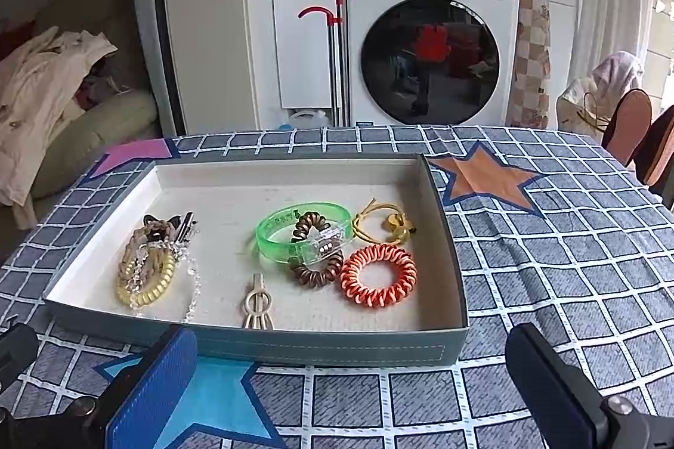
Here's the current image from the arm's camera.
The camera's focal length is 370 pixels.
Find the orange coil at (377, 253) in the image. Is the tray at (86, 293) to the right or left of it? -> left
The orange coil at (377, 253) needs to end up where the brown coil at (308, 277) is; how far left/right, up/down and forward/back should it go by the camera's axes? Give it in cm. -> 5.0cm left / 1.6cm down / 1.6cm back
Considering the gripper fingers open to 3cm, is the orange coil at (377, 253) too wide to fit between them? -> yep
